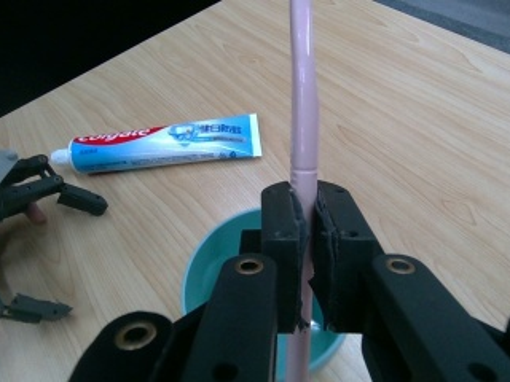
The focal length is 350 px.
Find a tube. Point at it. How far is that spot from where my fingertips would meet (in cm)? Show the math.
Where the fingertips would meet: pixel (299, 210), depth ≈ 11.2 cm
Tube: pixel (222, 139), depth ≈ 34.4 cm
Ahead = object depth - fingertip depth = 34.4 - 11.2 = 23.2 cm
Right of the fingertips ≈ -5.8 cm
Down from the fingertips ≈ -5.7 cm
Total distance = √(ahead² + right² + down²) = √(23.2² + (-5.8)² + (-5.7)²) = 24.6 cm
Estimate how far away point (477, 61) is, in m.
0.385
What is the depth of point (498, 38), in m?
1.426
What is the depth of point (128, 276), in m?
0.292
